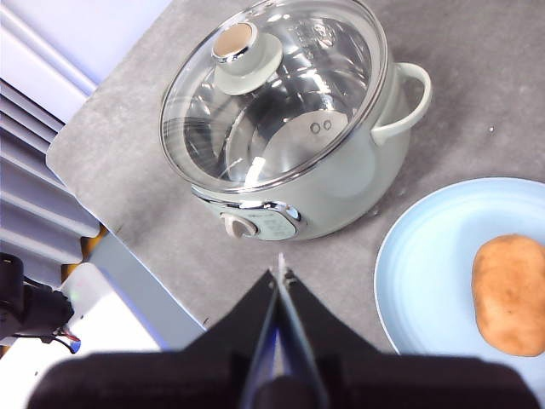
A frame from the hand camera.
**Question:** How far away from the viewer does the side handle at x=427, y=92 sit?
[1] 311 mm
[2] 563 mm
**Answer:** [1] 311 mm

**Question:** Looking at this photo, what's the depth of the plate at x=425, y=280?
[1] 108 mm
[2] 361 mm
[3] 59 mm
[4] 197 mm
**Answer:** [2] 361 mm

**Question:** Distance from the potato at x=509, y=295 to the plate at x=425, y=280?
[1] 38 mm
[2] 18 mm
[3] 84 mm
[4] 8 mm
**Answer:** [3] 84 mm

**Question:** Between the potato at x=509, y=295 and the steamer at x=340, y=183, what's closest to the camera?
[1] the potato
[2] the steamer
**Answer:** [1] the potato

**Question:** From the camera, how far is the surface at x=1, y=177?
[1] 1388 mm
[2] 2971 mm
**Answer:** [1] 1388 mm

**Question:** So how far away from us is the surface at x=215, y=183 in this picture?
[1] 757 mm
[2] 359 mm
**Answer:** [2] 359 mm

